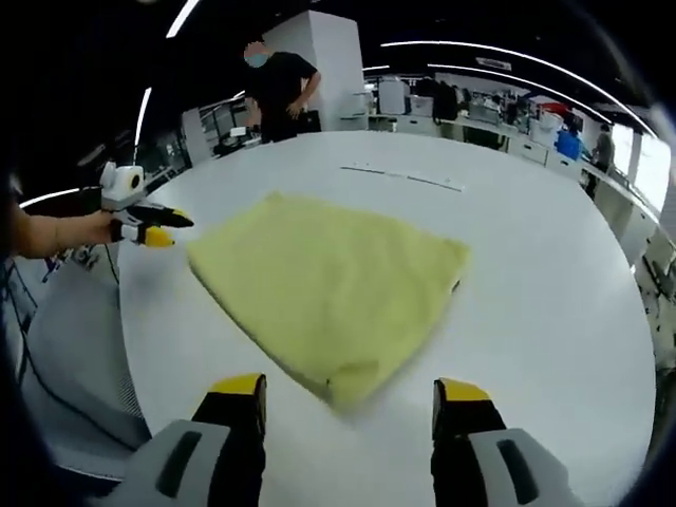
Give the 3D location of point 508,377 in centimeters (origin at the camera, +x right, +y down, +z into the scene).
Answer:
(12.7, 8.1, 12.8)

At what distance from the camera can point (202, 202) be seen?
506 millimetres

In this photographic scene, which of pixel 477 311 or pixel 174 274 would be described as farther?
pixel 174 274

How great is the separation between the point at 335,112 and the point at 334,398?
3.083 meters

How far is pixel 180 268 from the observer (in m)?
0.284

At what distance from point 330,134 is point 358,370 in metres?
1.175

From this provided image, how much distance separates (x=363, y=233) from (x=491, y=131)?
7.374 feet

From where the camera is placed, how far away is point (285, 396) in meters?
0.145

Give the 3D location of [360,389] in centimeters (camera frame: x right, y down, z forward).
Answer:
(0.9, 7.5, 13.3)

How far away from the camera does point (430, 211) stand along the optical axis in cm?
31.2

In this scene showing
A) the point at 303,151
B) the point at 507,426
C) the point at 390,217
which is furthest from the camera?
the point at 303,151

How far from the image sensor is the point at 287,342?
0.586 feet

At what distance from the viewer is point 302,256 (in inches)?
10.19

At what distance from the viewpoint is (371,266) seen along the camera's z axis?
0.757ft

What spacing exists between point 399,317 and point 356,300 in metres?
0.043

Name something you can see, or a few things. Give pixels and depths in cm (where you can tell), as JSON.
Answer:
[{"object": "counter", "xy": [549, 306]}, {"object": "thin pale strip", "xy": [401, 176], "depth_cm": 42.8}]

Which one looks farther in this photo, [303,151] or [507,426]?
[303,151]

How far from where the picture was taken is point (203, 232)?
361 mm
